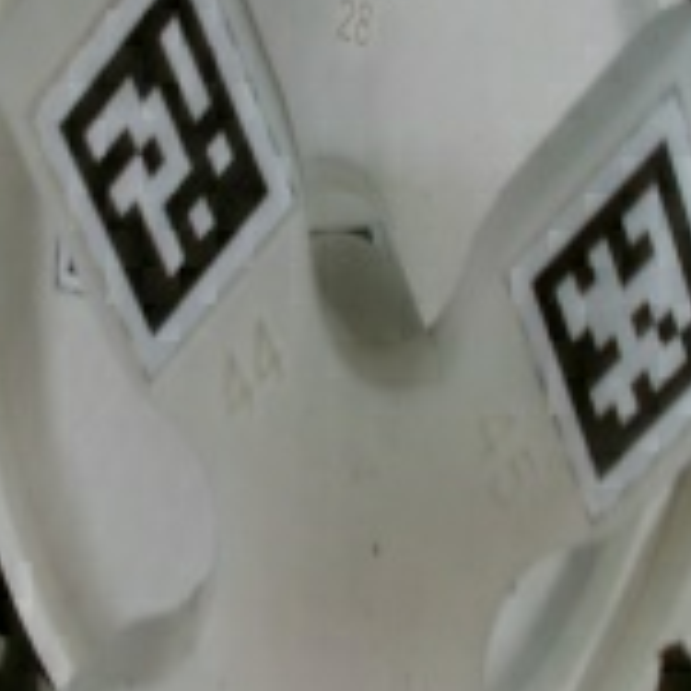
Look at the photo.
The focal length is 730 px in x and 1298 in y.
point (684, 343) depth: 0.11 m
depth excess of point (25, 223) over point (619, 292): 0.09 m
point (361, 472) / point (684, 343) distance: 0.05 m
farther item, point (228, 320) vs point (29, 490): point (29, 490)
